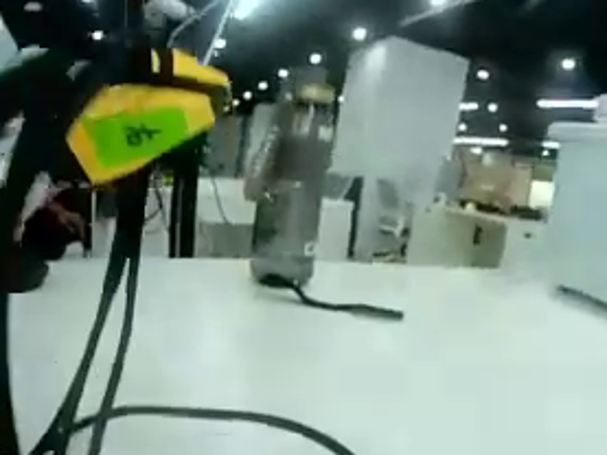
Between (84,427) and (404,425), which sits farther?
(404,425)

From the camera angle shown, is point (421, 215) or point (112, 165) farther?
point (421, 215)

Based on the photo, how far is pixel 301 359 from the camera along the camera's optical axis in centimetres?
30.4

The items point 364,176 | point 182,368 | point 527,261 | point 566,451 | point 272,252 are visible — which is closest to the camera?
point 566,451

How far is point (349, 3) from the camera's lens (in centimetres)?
460.0

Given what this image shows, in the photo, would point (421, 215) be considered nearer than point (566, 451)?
No

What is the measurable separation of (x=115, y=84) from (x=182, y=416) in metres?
0.158

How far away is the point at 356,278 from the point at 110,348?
0.350 metres

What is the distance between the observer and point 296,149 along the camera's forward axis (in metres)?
0.474

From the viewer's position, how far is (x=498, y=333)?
39.9 cm

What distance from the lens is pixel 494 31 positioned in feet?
14.560

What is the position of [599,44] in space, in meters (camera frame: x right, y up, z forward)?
(2.762, 2.046, 3.761)

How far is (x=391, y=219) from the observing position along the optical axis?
4712 mm

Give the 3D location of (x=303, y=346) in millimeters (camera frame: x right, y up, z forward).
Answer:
(-1, -86, 330)

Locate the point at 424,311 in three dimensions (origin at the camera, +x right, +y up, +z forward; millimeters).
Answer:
(122, -85, 453)

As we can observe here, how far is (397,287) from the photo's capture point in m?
0.561

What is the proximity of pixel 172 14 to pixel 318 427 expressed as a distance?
1.795 m

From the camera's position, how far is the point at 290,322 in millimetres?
386

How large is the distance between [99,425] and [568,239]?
2.284 feet

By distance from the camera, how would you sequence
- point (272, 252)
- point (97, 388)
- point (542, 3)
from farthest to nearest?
point (542, 3), point (272, 252), point (97, 388)

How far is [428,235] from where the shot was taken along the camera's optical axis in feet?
12.728

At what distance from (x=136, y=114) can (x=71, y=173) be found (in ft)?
0.111

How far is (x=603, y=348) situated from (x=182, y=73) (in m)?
0.440
